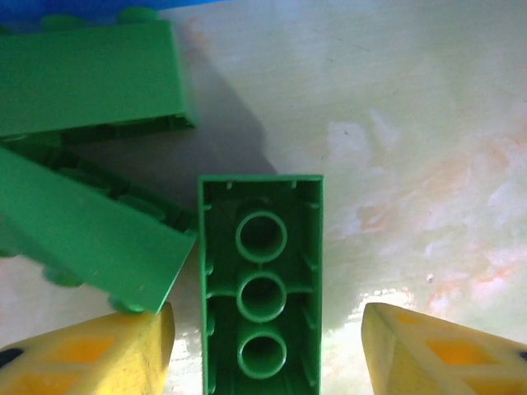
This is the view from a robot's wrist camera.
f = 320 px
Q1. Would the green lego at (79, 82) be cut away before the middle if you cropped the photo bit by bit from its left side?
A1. yes

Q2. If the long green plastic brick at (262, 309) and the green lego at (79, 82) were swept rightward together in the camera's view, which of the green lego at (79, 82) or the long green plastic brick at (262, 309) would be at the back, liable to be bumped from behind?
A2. the green lego

